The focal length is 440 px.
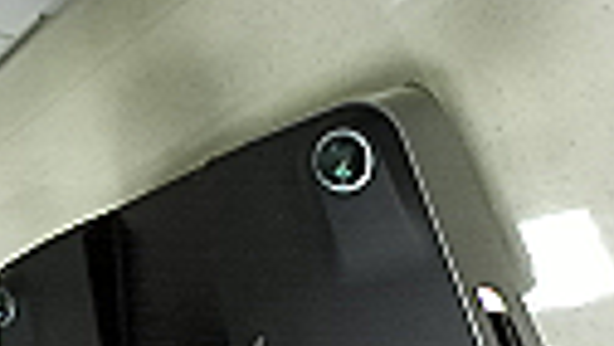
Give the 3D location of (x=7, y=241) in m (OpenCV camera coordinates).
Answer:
(-0.690, 0.158, 1.067)

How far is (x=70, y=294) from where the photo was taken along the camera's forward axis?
21.49 inches

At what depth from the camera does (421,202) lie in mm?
345

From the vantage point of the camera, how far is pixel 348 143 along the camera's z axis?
36.3cm

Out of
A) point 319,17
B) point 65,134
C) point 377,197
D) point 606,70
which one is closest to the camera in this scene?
point 377,197

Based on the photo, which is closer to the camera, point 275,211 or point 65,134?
point 275,211

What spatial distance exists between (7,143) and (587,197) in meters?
1.17

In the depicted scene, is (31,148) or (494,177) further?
(31,148)

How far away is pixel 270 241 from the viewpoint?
40.5 centimetres

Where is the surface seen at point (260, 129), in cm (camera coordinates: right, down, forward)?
(-7.6, -7.3, 73.8)

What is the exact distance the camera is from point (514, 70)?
556mm

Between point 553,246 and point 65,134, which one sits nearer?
point 553,246

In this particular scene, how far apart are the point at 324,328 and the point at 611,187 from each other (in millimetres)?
397

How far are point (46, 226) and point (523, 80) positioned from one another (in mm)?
984

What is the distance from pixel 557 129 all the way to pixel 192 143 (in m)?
0.59

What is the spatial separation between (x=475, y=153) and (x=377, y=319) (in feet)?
1.03

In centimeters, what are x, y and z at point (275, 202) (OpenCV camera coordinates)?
(-2.8, 2.7, 40.3)

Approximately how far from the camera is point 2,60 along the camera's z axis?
1034mm

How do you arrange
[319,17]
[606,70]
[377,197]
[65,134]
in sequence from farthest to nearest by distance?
1. [65,134]
2. [319,17]
3. [606,70]
4. [377,197]

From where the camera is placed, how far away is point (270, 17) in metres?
0.73

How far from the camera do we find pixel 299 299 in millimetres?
388

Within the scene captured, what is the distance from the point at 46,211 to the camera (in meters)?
0.99

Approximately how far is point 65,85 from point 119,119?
0.16 m
